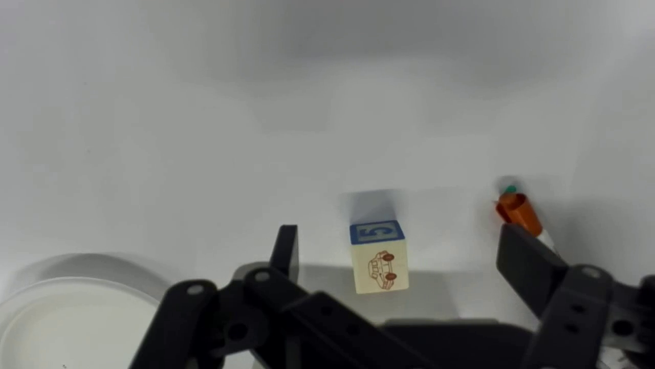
Do you know how wide the block is in meters? Number only.
0.03
